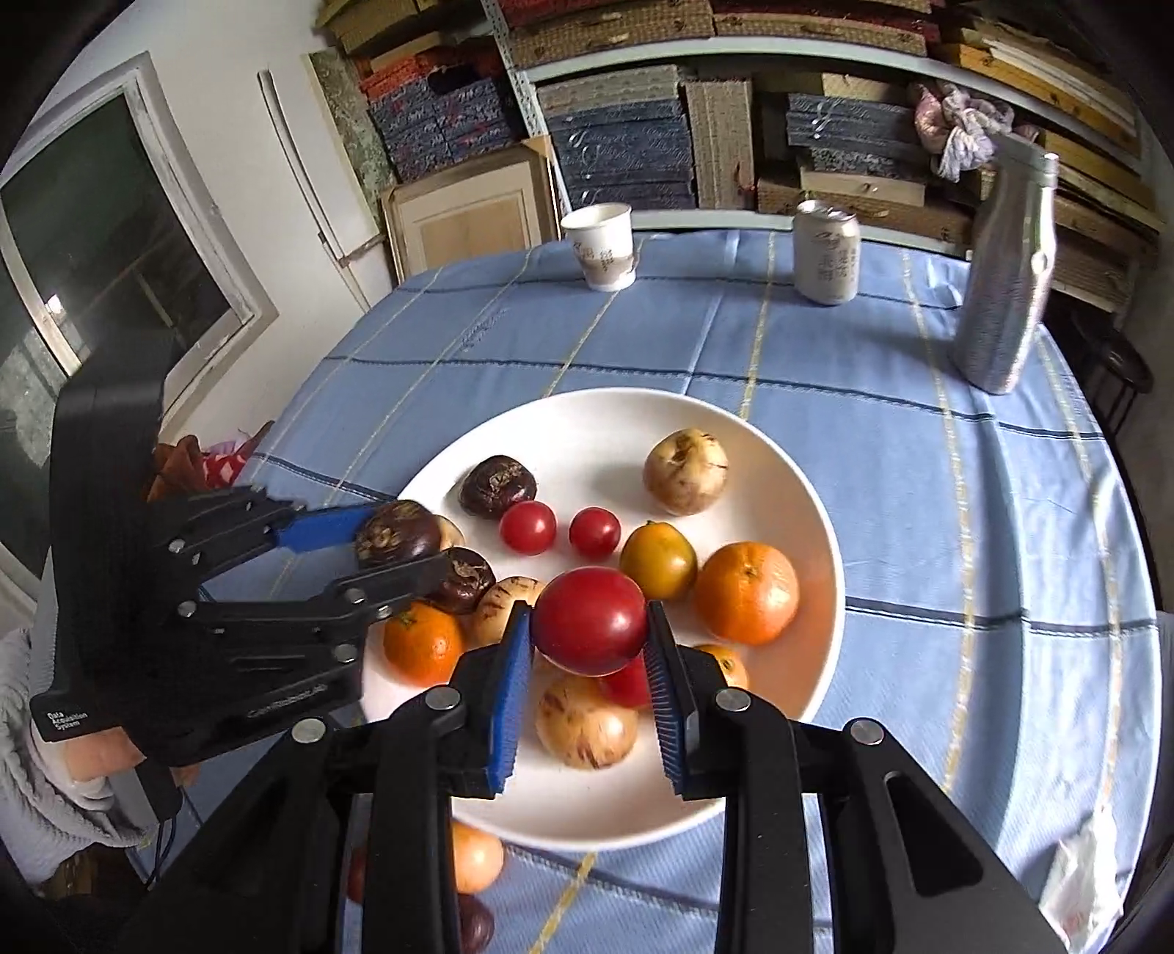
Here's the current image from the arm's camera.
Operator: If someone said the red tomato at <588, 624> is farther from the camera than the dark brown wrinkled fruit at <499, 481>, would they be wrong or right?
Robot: Wrong.
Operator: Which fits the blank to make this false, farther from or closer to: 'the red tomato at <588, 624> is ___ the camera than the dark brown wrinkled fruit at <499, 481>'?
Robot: Farther from.
